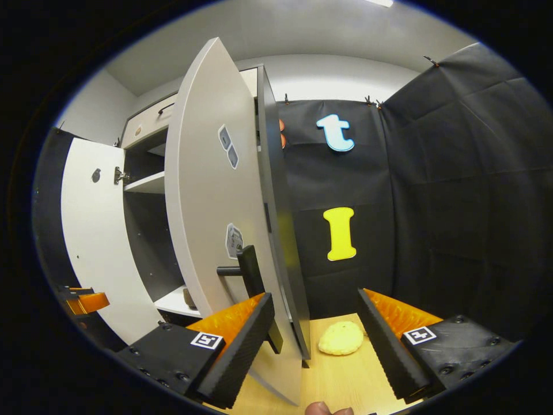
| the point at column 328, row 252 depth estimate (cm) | 92.6 |
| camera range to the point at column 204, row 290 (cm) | 12.0 |
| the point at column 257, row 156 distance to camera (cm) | 36.2 |
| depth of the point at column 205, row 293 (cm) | 12.0 |
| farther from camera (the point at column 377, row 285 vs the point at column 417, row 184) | point at column 377, row 285 |
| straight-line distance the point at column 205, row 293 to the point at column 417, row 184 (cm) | 99.1 |
